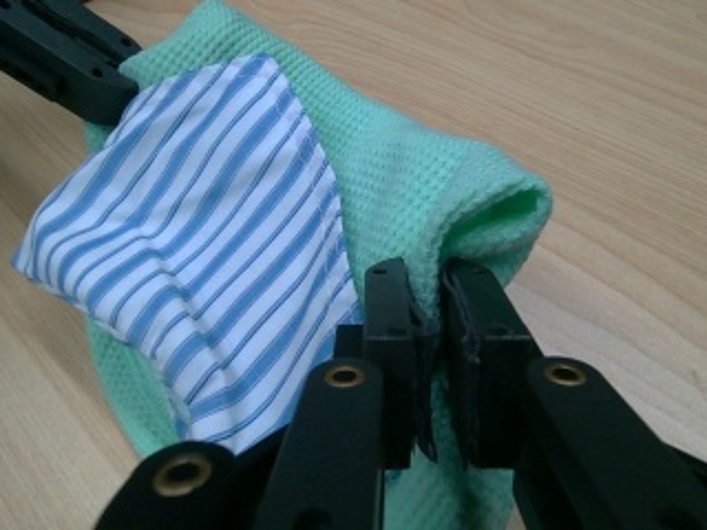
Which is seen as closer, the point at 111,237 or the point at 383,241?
the point at 383,241

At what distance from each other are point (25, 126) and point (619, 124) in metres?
0.282

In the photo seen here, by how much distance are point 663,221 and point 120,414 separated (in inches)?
7.96

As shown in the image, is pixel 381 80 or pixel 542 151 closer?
pixel 542 151

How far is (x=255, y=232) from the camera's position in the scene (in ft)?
0.440

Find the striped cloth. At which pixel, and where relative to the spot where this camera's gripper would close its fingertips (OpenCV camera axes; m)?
(191,255), offset (-0.061, -0.009, 0.026)

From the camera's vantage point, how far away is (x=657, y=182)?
187 millimetres

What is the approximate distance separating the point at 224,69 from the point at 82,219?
6.0 centimetres

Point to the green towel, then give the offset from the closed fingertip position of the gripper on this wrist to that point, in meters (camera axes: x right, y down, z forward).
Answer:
(436, 188), offset (0.003, -0.024, -0.004)

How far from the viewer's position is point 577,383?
65 mm

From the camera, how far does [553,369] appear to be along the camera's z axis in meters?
0.069

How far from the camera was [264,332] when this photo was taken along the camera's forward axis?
11.7 cm

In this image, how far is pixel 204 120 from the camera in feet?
0.469

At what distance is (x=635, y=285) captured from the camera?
16.4cm

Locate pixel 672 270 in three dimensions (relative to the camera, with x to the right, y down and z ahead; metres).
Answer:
(0.116, 0.002, 0.166)

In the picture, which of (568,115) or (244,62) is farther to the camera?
(568,115)

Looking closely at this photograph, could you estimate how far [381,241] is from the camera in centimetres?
11.6

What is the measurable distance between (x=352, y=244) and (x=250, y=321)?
1.30 inches

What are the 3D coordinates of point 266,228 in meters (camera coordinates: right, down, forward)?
(-0.023, -0.010, 0.133)
